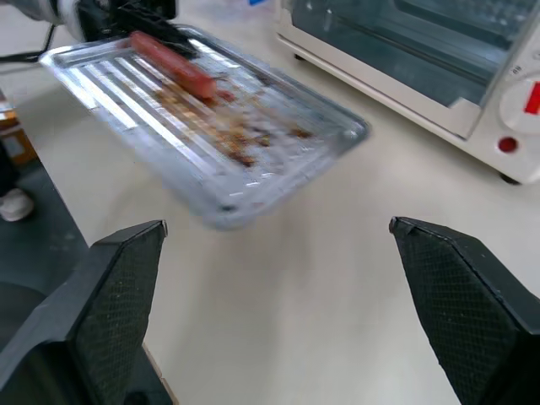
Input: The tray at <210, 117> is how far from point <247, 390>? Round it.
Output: 16 cm
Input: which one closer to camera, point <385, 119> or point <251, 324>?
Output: point <251, 324>
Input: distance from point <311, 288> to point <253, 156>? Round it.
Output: 9 cm
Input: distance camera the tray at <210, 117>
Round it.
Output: 22 cm
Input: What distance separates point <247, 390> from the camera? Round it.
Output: 18 cm
